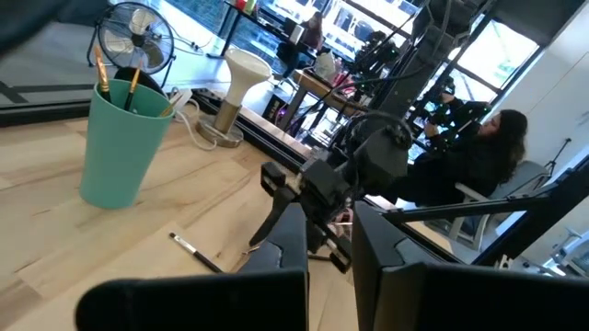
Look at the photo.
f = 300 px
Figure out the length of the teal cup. 13.9 centimetres
